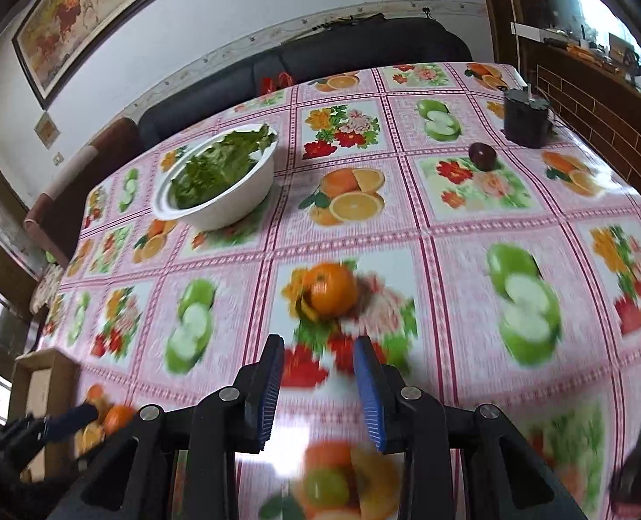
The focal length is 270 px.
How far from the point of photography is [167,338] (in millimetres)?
197

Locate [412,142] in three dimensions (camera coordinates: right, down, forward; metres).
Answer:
(0.101, -0.131, 0.267)

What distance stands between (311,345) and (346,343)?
22 millimetres

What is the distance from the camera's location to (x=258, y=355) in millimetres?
167

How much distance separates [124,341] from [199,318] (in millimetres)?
103

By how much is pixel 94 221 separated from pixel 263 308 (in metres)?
0.464

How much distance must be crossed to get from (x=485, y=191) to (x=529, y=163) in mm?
83

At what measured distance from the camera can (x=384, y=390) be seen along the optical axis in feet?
0.259

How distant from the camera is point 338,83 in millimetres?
331

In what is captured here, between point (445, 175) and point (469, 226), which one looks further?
point (445, 175)

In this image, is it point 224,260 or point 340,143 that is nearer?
point 224,260

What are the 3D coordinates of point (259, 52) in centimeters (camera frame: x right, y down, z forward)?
(-32.3, -113.6, 112.3)

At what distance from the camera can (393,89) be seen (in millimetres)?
308

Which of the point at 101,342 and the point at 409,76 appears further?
the point at 409,76

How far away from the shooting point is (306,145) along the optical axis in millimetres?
306

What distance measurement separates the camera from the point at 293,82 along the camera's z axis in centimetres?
97.4

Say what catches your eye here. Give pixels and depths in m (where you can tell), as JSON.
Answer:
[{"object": "black container", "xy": [525, 118]}, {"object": "dark red fruit", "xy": [482, 154], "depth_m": 0.203}]

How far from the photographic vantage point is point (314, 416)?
134mm
